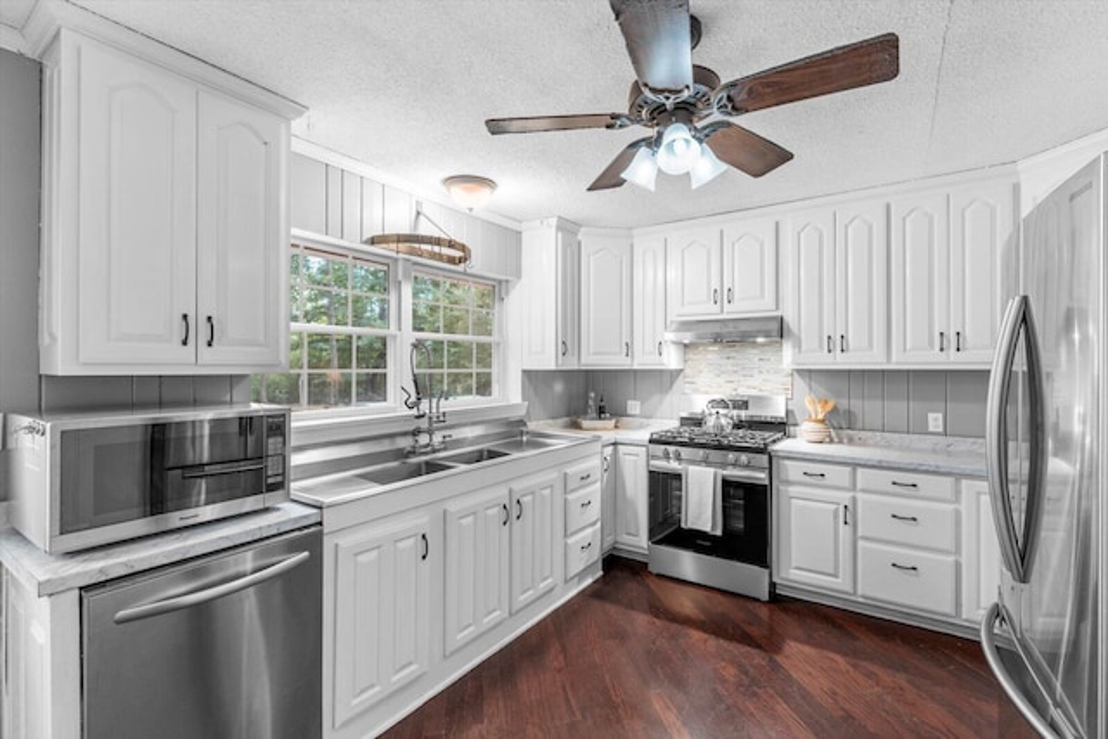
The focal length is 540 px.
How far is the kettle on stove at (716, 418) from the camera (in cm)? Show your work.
Edges: (718, 397), (718, 434)
Real span ≈ 26.5 cm
Span in pixels = 434 − 397 = 37 px
Distance = focal length × real span ÷ span in pixels = 540 × 26.5 ÷ 37 = 386.8 cm
